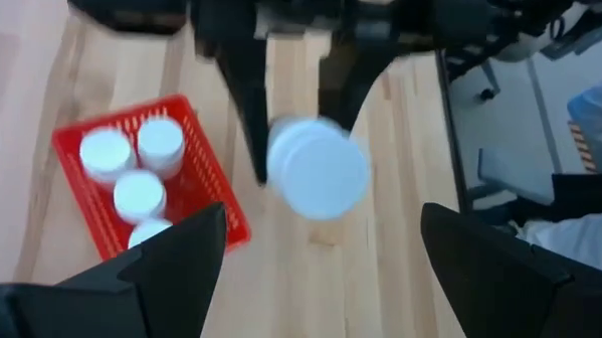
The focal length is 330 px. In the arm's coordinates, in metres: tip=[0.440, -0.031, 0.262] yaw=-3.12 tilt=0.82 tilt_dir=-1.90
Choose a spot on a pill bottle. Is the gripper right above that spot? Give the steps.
Pill bottle: at (140, 191)
Where the gripper would land: (307, 227)
Offset right in the image ≈ -0.080 m
Offset up in the image ≈ 0.052 m
Image right, in the arm's axes = (cos(yaw), sin(yaw)) = (cos(-3.12), sin(-3.12)) = (-1.000, -0.022)
Image up, in the arm's axes = (-sin(yaw), cos(yaw)) = (0.022, -1.000)
Move = offset right · image right + offset up · image up = -0.080 · (-1.000, -0.022) + 0.052 · (0.022, -1.000) = (0.081, -0.050) m
Target = tip + move = (0.440, -0.031) + (0.081, -0.050) = (0.521, -0.081) m
Distance to move = √(0.081² + (-0.050)²) = 0.095 m
Lined up (within 0.02 m)? 0.095 ≥ 0.02, so no
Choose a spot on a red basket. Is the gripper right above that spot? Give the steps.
Red basket: at (198, 187)
Where the gripper would land: (307, 227)
Offset right in the image ≈ -0.033 m
Offset up in the image ≈ 0.082 m
Image right, in the arm's axes = (cos(yaw), sin(yaw)) = (cos(-3.12), sin(-3.12)) = (-1.000, -0.022)
Image up, in the arm's axes = (-sin(yaw), cos(yaw)) = (0.022, -1.000)
Move = offset right · image right + offset up · image up = -0.033 · (-1.000, -0.022) + 0.082 · (0.022, -1.000) = (0.035, -0.081) m
Target = tip + move = (0.440, -0.031) + (0.035, -0.081) = (0.475, -0.112) m
Distance to move = √(0.035² + (-0.081)²) = 0.088 m
Lined up (within 0.02 m)? 0.088 ≥ 0.02, so no
